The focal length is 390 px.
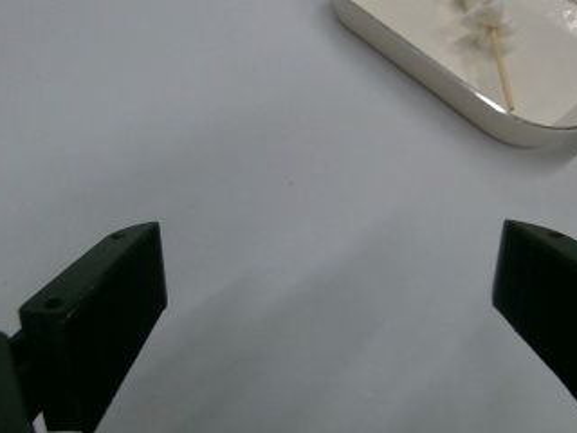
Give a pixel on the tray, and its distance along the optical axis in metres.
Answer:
(540, 127), 0.154 metres

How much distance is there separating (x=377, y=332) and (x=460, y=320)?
0.097 ft

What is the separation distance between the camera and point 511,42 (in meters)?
0.21

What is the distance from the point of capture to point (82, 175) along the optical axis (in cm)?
14.9

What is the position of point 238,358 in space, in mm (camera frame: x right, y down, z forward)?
(-15, 43, 119)

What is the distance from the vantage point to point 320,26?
0.691 ft

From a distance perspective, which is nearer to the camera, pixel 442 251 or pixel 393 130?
pixel 442 251

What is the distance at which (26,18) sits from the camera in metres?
0.20

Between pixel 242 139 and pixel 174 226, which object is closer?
pixel 174 226

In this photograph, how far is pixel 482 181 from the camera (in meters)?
0.16

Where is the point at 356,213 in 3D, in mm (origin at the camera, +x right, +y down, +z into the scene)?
(26, -1, 150)

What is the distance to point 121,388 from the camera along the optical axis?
11.2cm

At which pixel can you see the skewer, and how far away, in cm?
(500, 67), 19.9 cm

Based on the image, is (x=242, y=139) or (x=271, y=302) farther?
(x=242, y=139)

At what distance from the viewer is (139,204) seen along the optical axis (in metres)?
0.14

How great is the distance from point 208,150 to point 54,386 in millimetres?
113

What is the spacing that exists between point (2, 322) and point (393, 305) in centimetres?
12.3

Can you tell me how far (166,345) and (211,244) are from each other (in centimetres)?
3.7

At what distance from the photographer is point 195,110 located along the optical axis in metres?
0.17
